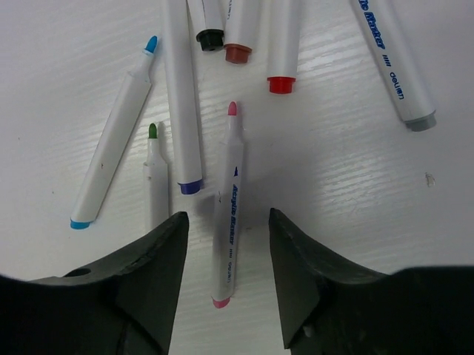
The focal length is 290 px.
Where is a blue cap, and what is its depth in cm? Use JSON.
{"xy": [188, 188], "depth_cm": 14.9}
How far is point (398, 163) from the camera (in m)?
0.140
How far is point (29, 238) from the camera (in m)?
0.180
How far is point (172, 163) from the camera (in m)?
0.154
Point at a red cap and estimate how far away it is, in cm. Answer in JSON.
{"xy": [280, 84], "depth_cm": 13.1}
